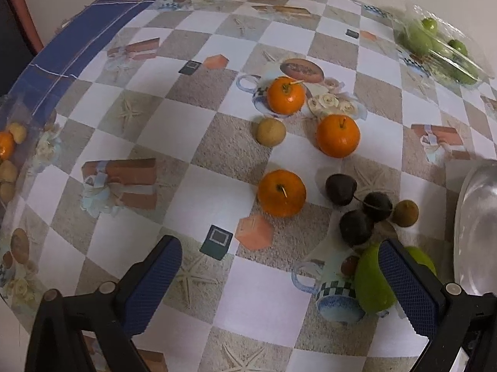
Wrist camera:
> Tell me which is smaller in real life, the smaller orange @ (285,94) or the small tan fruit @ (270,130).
the small tan fruit
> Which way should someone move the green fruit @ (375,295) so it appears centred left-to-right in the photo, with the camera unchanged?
left
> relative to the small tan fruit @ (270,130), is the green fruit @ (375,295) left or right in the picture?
right
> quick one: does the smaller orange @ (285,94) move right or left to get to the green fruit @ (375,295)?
right
